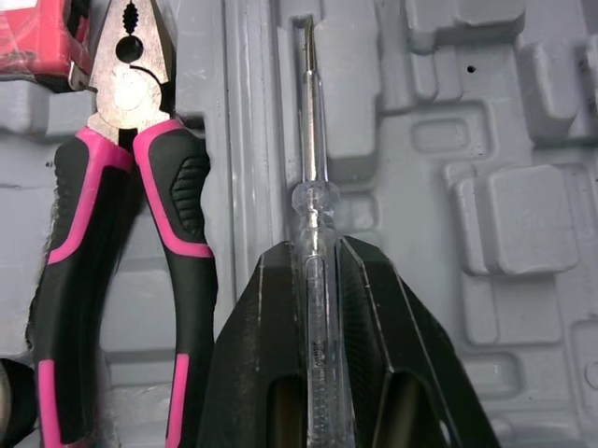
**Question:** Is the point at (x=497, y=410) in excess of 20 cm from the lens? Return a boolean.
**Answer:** False

